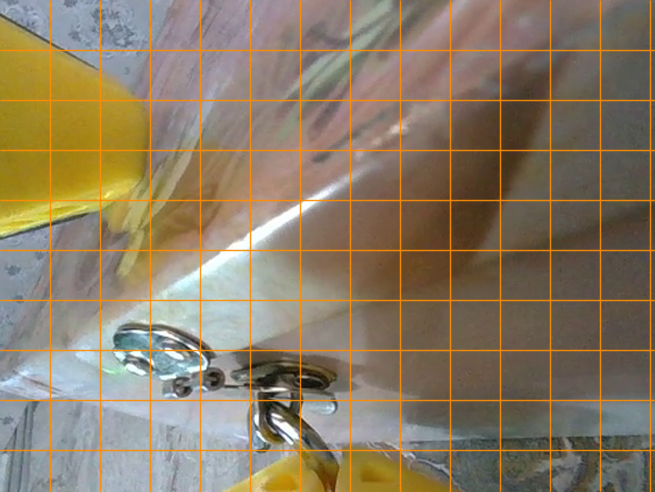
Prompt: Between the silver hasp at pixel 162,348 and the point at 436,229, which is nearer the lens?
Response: the point at 436,229

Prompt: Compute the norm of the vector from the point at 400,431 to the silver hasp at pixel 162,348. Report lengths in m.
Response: 0.067 meters

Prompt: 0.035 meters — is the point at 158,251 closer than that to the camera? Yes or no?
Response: no

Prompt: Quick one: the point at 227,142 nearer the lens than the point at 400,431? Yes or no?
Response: yes

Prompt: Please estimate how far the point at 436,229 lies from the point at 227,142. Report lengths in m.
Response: 0.029 meters

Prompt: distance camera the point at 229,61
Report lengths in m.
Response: 0.079 meters

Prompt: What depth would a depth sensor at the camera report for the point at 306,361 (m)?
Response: 0.086 meters

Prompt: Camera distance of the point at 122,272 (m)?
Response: 0.079 meters

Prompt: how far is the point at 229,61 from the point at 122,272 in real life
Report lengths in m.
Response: 0.034 meters

